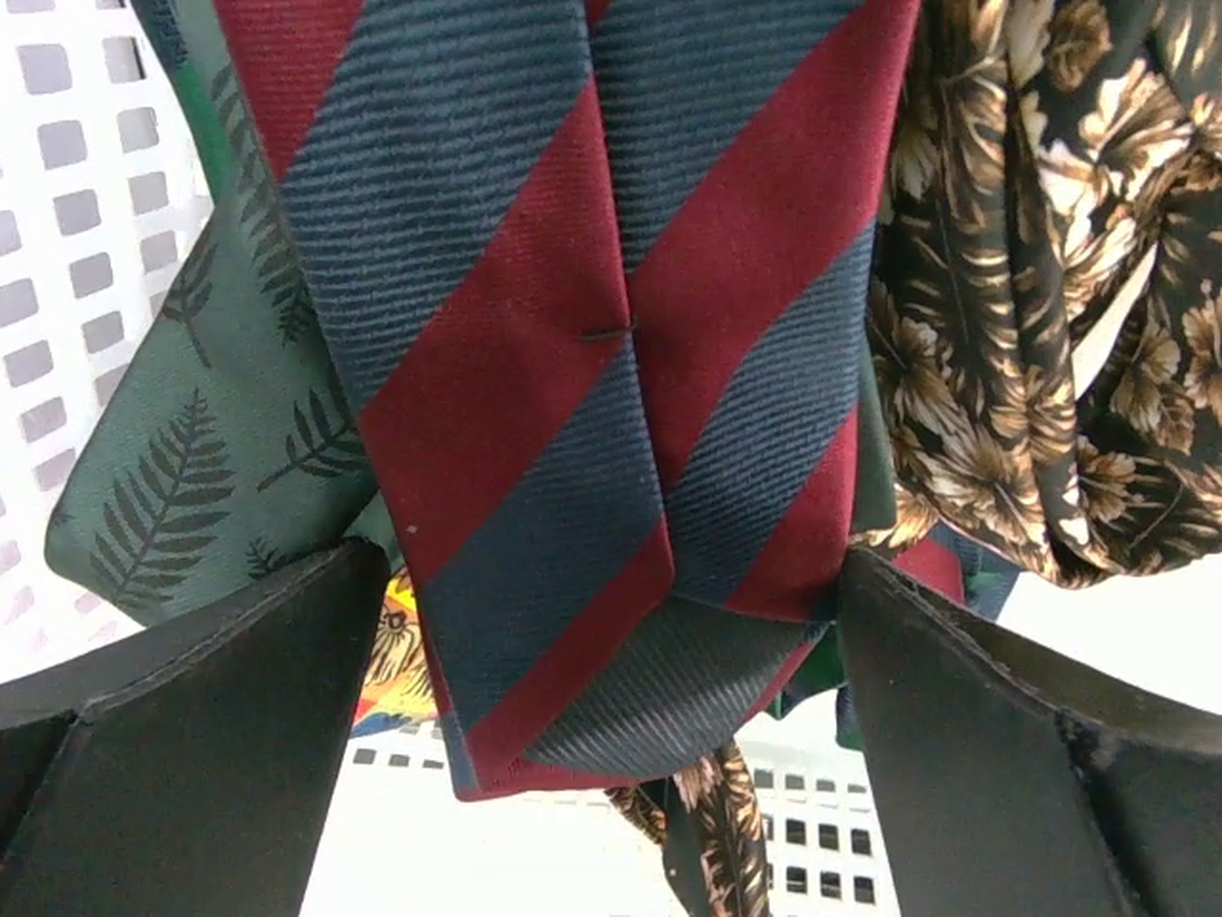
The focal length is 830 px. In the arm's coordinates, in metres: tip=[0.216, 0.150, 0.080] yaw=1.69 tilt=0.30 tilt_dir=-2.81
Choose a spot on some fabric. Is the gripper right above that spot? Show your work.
Fabric: at (1106, 119)
Where the gripper would land: (604, 562)
Offset right in the image ≈ 0.070 m
Offset up in the image ≈ 0.074 m
Image right, in the arm's axes = (cos(yaw), sin(yaw)) = (cos(1.69), sin(1.69)) = (-0.119, 0.993)
Image up, in the arm's axes = (-sin(yaw), cos(yaw)) = (-0.993, -0.119)
Move = offset right × image right + offset up × image up = 0.070 × (-0.119, 0.993) + 0.074 × (-0.993, -0.119) = (-0.082, 0.061) m
Goal = tip + move = (0.216, 0.150) + (-0.082, 0.061) = (0.134, 0.211) m
Length of the move = √((-0.082)² + 0.061²) = 0.102 m
Lined up (within 0.02 m)? 0.102 ≥ 0.02, so no
